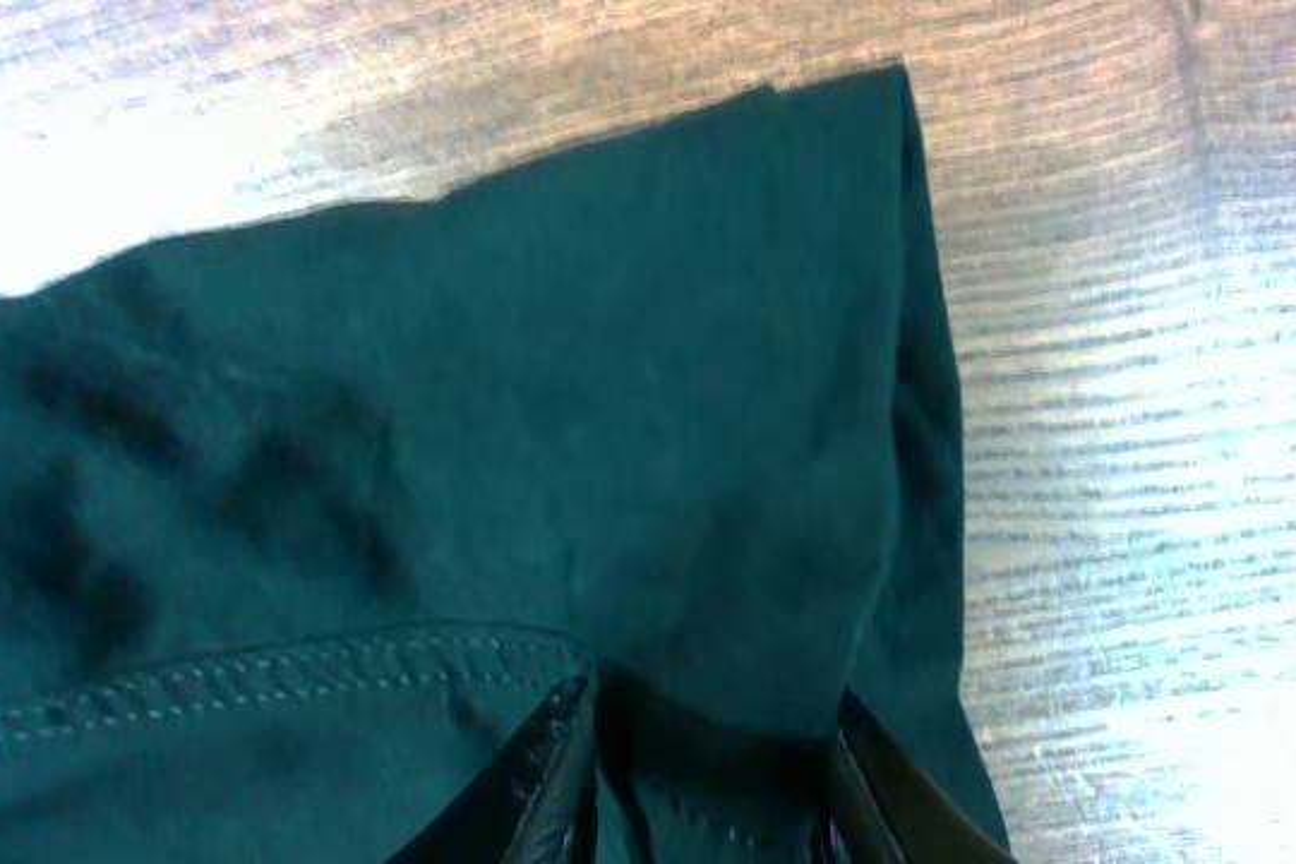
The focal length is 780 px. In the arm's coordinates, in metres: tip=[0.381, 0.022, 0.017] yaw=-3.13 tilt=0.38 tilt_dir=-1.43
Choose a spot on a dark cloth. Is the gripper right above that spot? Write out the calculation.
Dark cloth: at (548, 404)
Spot straight below the gripper: (720, 665)
Gap right in the picture ~ -0.027 m
Gap up in the picture ~ 0.037 m
Picture right, in the arm's axes = (cos(yaw), sin(yaw)) = (cos(-3.13), sin(-3.13)) = (-1.000, -0.012)
Picture up, in the arm's axes = (-sin(yaw), cos(yaw)) = (0.012, -1.000)
Move = gap right * picture right + gap up * picture up = -0.027 * (-1.000, -0.012) + 0.037 * (0.012, -1.000) = (0.027, -0.037) m
Goal = tip + move = (0.381, 0.022) + (0.027, -0.037) = (0.408, -0.015) m
Length of the move = sqrt(0.027**2 + (-0.037)**2) = 0.046 m
Lined up (within 0.02 m)? 0.046 >= 0.02, so no
